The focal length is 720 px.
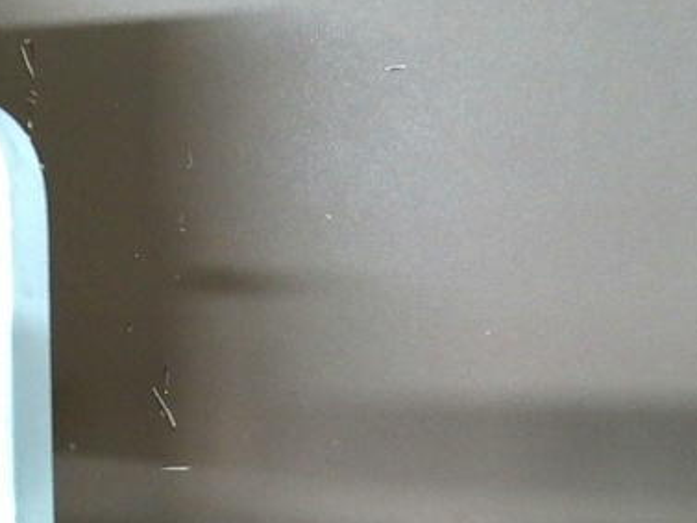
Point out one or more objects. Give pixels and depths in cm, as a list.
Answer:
- handle bar (10,398): 10.6 cm

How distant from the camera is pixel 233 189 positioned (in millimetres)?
262

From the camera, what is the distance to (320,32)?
25.6cm

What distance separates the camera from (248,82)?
0.26 metres

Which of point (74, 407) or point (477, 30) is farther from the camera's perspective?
point (74, 407)

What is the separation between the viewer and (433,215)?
0.25 metres

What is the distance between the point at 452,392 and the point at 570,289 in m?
0.05

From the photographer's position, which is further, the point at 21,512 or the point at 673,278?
the point at 673,278

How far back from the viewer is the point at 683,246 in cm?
24.1

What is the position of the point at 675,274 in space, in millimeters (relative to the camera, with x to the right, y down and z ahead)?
(107, 5, 242)

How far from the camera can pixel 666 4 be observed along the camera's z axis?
0.24m

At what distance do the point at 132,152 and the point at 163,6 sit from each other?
0.05 meters

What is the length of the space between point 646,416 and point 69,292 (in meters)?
0.21

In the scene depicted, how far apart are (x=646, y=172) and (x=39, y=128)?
21.9 cm

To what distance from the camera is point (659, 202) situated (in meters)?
0.24

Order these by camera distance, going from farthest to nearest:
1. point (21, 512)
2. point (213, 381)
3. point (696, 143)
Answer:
point (213, 381)
point (696, 143)
point (21, 512)

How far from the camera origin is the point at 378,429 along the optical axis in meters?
0.26

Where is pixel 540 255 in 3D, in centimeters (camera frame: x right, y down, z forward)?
(6.5, -0.1, 24.7)
